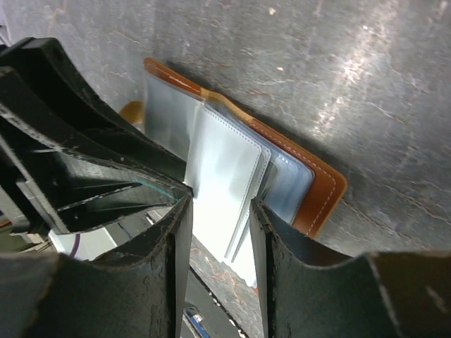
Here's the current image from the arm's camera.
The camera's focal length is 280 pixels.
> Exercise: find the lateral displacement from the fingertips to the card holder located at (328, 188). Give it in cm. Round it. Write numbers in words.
right five centimetres
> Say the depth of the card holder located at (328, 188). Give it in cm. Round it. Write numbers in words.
thirteen centimetres
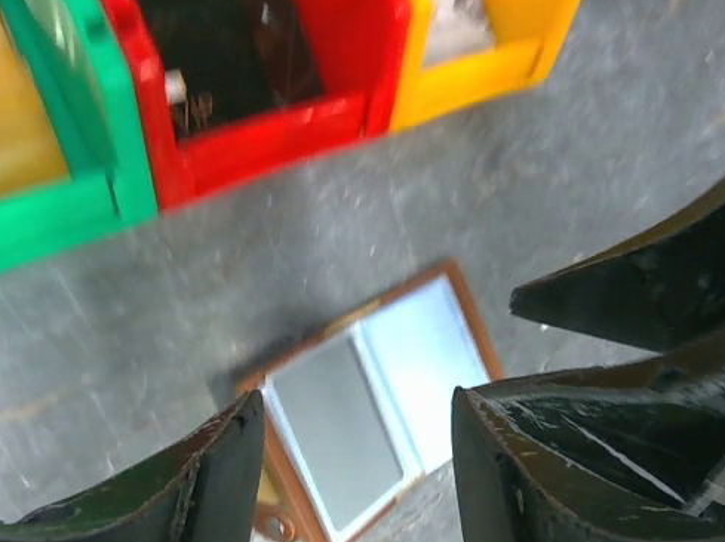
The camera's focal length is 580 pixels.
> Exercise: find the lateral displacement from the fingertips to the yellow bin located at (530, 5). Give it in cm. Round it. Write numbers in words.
right nine centimetres
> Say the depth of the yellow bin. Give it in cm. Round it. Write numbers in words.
thirty-one centimetres
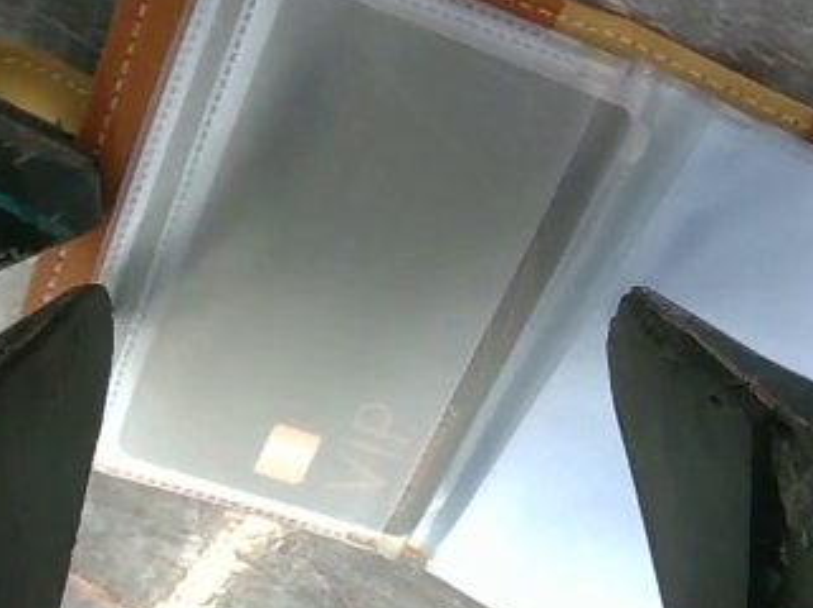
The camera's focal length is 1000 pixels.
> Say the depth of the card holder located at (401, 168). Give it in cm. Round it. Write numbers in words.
fifteen centimetres
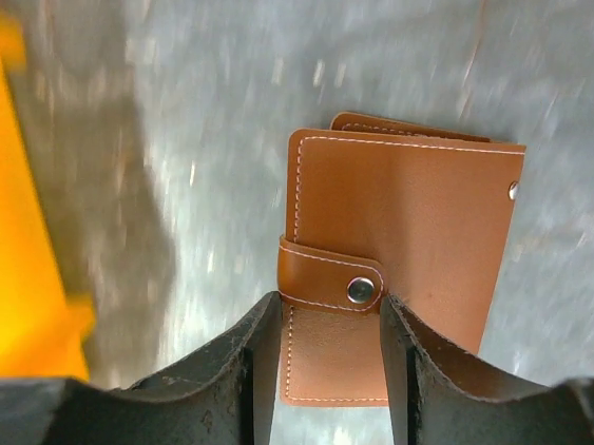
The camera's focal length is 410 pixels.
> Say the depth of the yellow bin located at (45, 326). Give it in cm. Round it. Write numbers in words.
thirteen centimetres
